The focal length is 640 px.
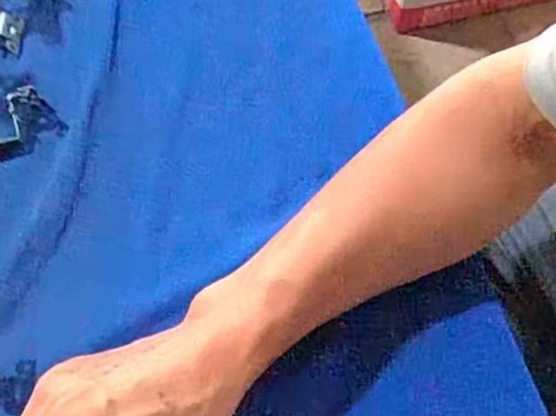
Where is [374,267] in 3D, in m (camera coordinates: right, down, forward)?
(0.053, 0.033, 0.348)

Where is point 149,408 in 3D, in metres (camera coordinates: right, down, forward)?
(-0.056, 0.088, 0.279)

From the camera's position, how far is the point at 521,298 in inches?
18.92

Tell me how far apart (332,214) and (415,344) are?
3.91 inches

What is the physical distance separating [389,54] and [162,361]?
1066mm

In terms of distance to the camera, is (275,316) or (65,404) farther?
(275,316)

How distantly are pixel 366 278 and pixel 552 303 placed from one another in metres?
0.209

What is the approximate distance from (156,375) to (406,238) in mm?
153

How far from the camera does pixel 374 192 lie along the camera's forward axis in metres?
0.349

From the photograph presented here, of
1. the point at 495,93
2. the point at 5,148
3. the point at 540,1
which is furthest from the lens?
the point at 540,1

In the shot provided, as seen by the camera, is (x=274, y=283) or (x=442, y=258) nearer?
(x=274, y=283)

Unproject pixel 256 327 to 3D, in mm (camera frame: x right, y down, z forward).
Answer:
(-11, 60, 318)

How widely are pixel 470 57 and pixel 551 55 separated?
39.32 inches

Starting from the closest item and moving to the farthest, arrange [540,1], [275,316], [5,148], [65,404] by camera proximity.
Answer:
[65,404]
[275,316]
[5,148]
[540,1]

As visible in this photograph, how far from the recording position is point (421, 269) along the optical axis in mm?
361

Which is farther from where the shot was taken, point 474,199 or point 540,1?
point 540,1

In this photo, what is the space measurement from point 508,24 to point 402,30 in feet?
0.746

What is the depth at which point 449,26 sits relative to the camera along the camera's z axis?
4.220 feet

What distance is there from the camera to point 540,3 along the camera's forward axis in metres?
1.289

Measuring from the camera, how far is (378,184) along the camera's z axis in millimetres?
351

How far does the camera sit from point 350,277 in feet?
1.127

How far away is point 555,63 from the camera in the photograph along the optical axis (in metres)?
0.327

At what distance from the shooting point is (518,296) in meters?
0.481
